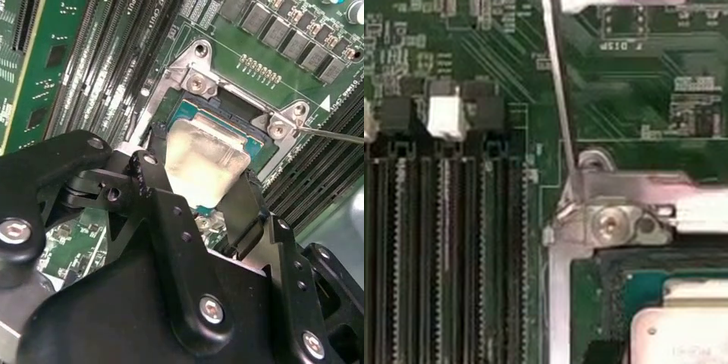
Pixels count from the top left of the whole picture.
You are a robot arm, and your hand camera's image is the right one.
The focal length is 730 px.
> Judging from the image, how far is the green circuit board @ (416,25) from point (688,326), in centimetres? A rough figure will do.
9
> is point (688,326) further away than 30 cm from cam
No.
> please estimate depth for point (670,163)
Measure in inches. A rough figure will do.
7
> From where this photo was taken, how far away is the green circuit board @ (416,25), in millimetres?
180
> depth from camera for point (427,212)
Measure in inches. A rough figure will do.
7
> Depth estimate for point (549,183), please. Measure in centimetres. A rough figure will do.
17
